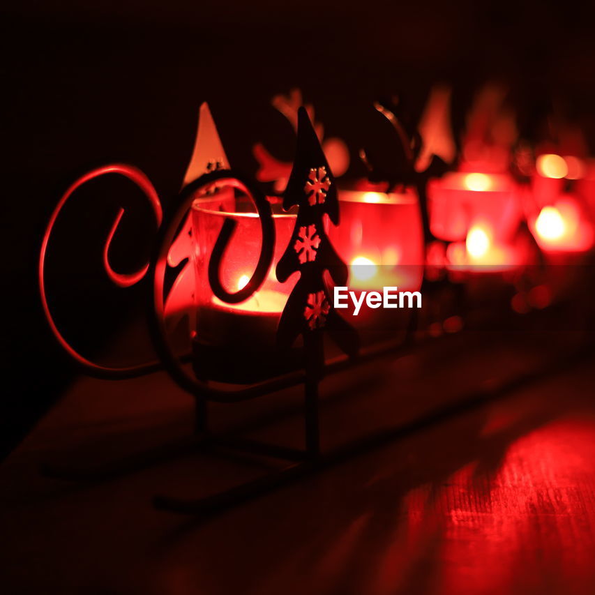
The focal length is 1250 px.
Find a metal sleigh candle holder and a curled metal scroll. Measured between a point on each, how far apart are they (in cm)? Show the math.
Metal sleigh candle holder: at (252, 298), depth ≈ 43.1 cm
Curled metal scroll: at (213, 275), depth ≈ 41.4 cm
Gap across the image ≈ 1.3 cm
Depth gap = 43.1 - 41.4 = 1.7 cm
Straight-line distance = sqrt(gap across the image^2 + depth gap^2) = sqrt(1.3^2 + 1.7^2) = 2.1 cm
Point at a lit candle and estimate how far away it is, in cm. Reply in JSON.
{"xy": [248, 318], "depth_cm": 42.6}
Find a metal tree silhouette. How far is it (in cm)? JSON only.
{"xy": [311, 254], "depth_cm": 42.3}
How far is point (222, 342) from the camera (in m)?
0.43
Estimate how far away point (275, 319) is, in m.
0.43
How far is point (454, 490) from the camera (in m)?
0.43
